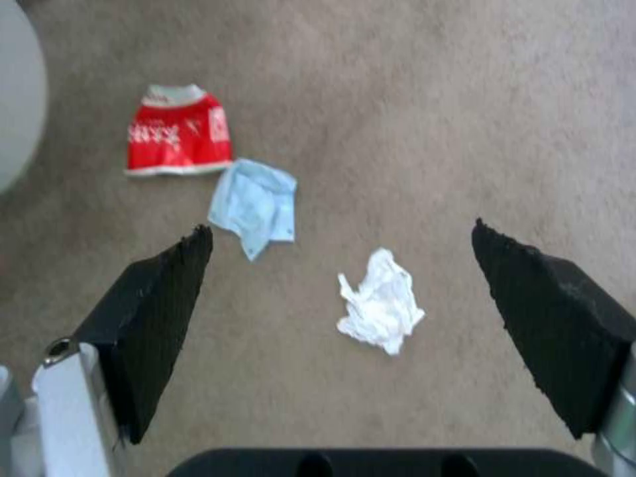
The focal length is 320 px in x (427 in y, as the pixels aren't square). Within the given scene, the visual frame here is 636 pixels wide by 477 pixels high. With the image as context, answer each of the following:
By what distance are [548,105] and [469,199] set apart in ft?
0.661

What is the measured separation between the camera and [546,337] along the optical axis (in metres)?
0.089

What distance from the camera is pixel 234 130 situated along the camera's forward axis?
0.530 m

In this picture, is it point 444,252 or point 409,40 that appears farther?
point 409,40

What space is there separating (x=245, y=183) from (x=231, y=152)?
0.074 meters

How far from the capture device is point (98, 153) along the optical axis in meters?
0.515

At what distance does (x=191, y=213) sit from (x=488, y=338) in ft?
1.484

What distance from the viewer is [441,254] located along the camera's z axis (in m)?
0.477

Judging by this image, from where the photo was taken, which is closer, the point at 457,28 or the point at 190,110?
the point at 190,110

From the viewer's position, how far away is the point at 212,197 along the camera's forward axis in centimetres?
49.8

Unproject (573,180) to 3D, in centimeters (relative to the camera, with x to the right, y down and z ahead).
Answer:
(40.0, -7.1, 50.4)

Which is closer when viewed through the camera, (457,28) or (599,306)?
(599,306)

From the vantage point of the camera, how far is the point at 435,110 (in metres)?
0.540

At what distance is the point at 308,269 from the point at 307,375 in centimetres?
11.2

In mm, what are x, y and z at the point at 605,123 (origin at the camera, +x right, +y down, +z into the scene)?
(474, -145, 530)

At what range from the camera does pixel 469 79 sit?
55.4 cm

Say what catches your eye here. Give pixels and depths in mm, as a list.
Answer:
- tissue (380, 301): 447 mm

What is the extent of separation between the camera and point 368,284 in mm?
456
